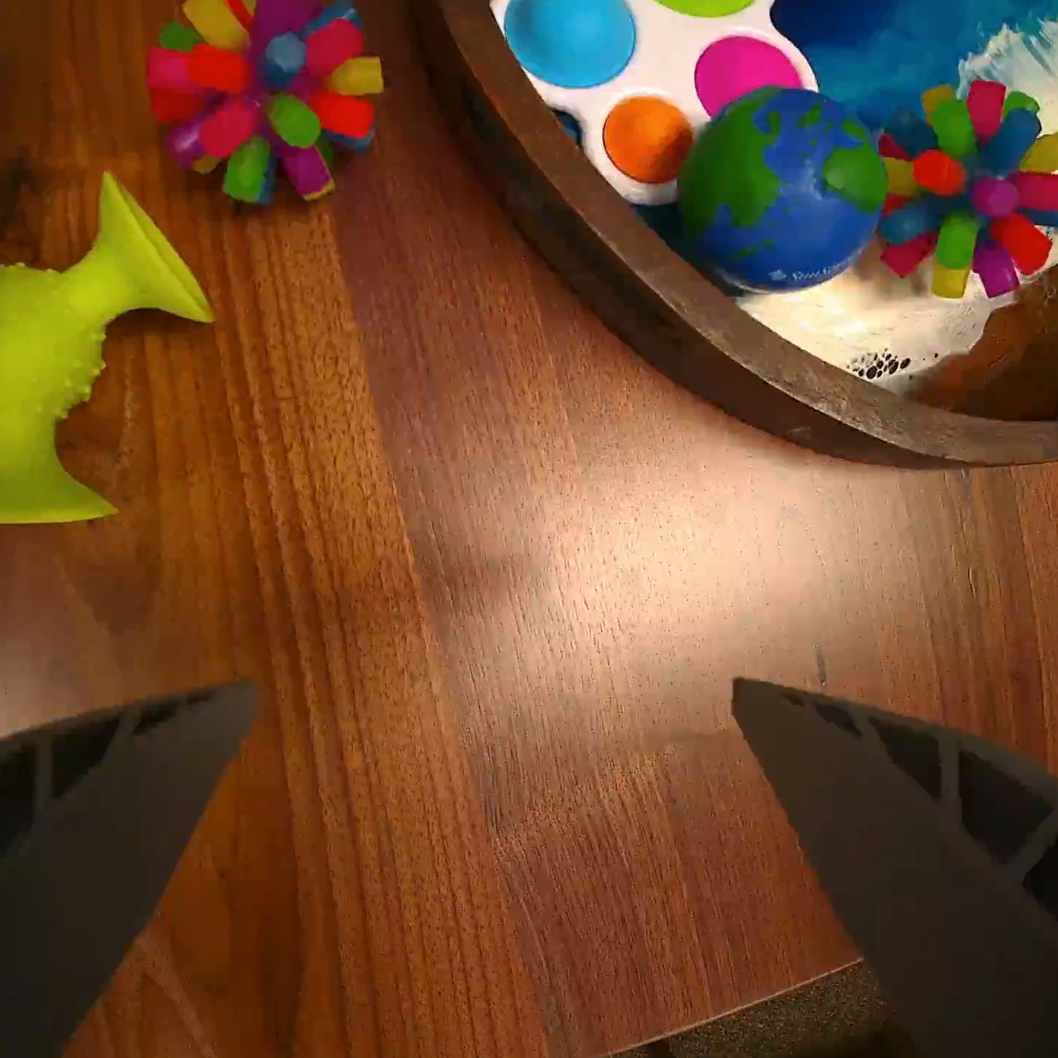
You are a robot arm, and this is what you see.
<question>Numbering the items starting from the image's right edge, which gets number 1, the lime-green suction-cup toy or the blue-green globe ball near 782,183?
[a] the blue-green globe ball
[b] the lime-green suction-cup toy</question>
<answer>[a]</answer>
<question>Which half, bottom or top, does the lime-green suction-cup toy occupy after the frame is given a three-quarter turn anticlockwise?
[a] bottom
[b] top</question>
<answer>[b]</answer>
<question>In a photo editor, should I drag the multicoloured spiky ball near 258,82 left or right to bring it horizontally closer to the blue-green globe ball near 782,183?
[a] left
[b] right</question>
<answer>[b]</answer>
